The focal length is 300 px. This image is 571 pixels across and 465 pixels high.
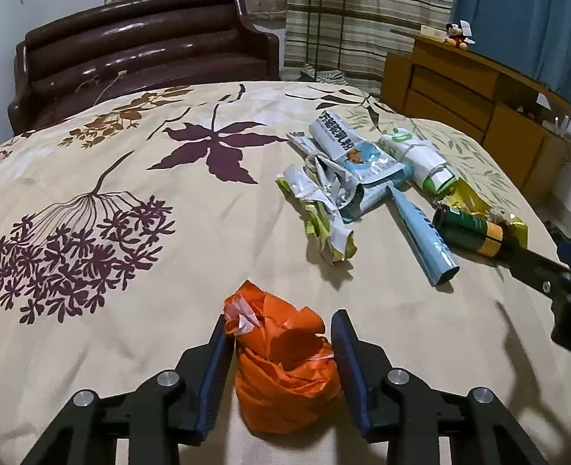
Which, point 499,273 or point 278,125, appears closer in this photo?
point 499,273

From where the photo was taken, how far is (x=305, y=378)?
9.1 cm

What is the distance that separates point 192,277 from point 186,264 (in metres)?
0.011

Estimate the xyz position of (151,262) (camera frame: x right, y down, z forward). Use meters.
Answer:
(-0.079, 0.017, 0.159)

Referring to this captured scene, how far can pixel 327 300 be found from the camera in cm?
14.9

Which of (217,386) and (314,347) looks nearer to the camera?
(217,386)

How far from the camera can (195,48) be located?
1.896 metres

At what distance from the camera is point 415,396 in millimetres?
64

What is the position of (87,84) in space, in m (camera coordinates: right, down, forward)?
(-1.370, -1.058, 1.512)

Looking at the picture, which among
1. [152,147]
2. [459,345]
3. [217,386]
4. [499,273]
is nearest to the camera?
[217,386]

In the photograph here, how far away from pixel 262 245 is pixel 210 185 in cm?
7.4

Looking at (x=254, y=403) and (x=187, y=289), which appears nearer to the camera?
(x=254, y=403)

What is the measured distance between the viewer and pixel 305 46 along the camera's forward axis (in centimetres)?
216.3

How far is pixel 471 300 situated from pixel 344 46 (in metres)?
2.514

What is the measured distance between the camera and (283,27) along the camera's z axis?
2.225 metres

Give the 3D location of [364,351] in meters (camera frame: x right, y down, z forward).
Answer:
(0.026, 0.038, 0.087)

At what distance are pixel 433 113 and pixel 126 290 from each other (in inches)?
76.06

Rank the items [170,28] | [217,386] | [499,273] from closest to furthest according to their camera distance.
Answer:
[217,386] < [499,273] < [170,28]

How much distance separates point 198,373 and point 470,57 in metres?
1.737

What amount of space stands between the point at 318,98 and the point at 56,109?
5.930ft

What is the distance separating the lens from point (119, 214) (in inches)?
7.45

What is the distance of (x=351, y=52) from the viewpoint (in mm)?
2100

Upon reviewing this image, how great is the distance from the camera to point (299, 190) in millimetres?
202
